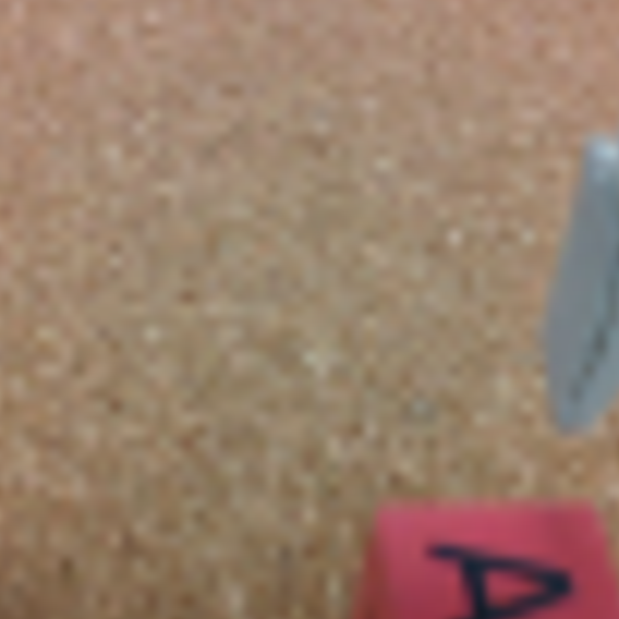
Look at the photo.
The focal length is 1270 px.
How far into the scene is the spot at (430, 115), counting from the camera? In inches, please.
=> About 13.1in.
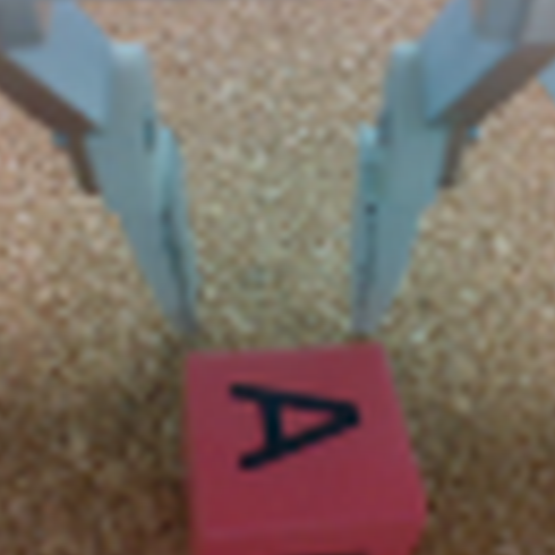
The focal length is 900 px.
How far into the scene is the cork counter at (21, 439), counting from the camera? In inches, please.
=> About 7.1in.
